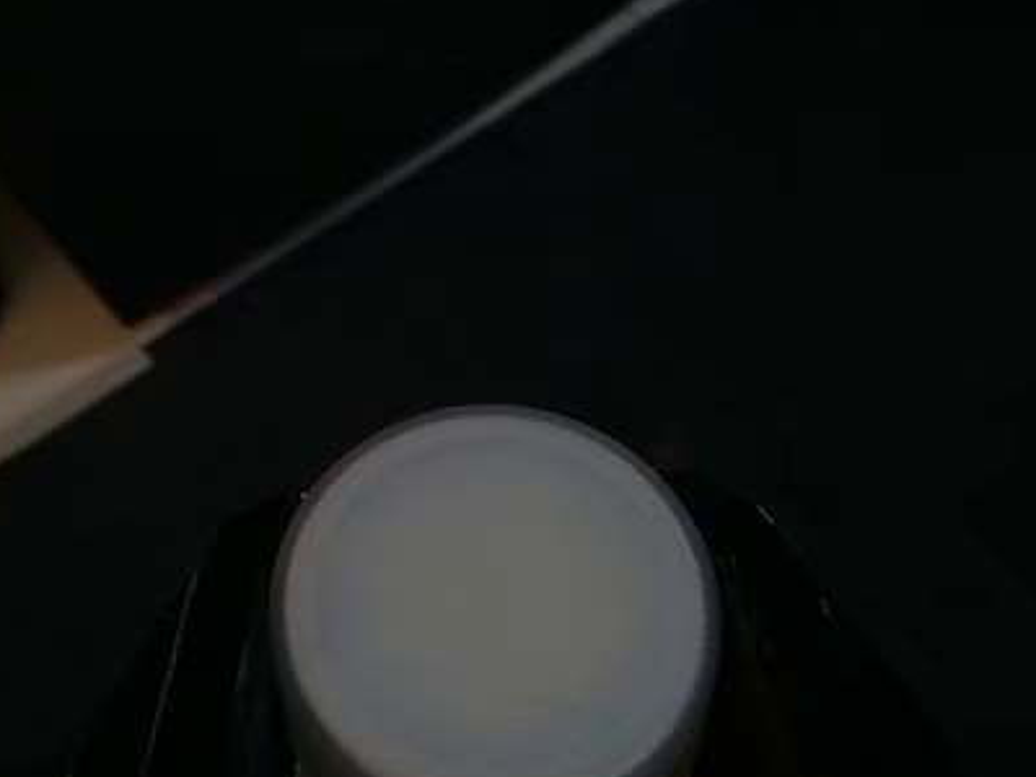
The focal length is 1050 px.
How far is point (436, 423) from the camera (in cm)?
8.8
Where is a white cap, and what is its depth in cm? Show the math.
Position in the image: (495, 596)
Edge pixels: (278, 651), (716, 651)
Size in the image = 716 - 278 = 438 px
Physical size: about 3.2 cm
Depth = focal length * physical size / size in the image = 1050 * 3.2 / 438 = 7.7 cm
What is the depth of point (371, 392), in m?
0.700
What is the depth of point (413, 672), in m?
0.075
